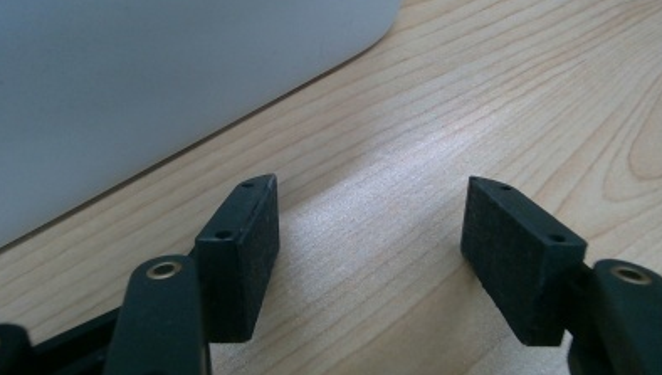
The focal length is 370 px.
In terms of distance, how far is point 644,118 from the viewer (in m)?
0.131

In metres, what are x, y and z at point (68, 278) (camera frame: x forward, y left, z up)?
(0.104, 0.075, -0.026)

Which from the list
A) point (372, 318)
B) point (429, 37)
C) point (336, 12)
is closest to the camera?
point (372, 318)

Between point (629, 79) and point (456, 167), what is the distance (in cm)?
8.7

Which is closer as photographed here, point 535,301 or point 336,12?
point 535,301

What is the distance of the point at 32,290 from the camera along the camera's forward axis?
10.2 centimetres

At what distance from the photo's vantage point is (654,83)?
14.0cm

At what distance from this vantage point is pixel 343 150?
0.125 metres

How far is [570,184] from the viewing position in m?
0.117

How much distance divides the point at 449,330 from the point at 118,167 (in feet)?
0.344

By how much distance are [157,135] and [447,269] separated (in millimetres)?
94

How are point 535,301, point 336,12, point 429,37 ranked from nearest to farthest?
point 535,301, point 336,12, point 429,37

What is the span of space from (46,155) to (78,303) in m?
0.041

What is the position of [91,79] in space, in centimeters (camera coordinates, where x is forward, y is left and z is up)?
(8.3, 5.5, 2.5)

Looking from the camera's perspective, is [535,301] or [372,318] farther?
[372,318]

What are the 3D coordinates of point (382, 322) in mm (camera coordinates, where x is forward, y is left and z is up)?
(97, -14, -36)

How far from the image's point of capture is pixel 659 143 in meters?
0.125

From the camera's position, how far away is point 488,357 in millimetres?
92

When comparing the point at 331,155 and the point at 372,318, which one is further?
the point at 331,155

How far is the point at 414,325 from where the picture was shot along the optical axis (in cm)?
9.6

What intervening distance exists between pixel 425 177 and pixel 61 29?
10.1 cm

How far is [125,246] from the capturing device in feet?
0.356

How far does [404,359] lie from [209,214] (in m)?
0.070
